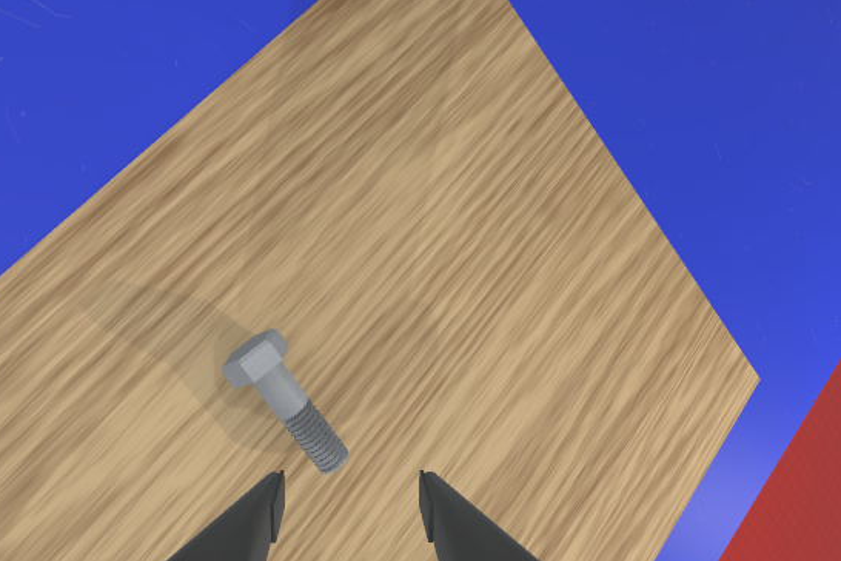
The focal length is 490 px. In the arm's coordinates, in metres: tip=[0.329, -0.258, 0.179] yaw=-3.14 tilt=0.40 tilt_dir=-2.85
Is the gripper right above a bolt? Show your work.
Bolt: at (285, 396)
Going straight down, the gripper lands at: (271, 408)
Offset right in the image ≈ 0.004 m
Offset up in the image ≈ 0.006 m
Image right, in the arm's axes = (cos(yaw), sin(yaw)) = (cos(-3.14), sin(-3.14)) = (-1.000, -0.002)
Image up, in the arm's axes = (-sin(yaw), cos(yaw)) = (0.002, -1.000)
Move = offset right * image right + offset up * image up = 0.004 * (-1.000, -0.002) + 0.006 * (0.002, -1.000) = (-0.004, -0.006) m
Target = tip + move = (0.329, -0.258) + (-0.004, -0.006) = (0.325, -0.264) m
Distance to move = sqrt((-0.004)^2 + (-0.006)^2) = 0.007 m
Lined up (within 0.02 m)? 0.007 < 0.02, so yes
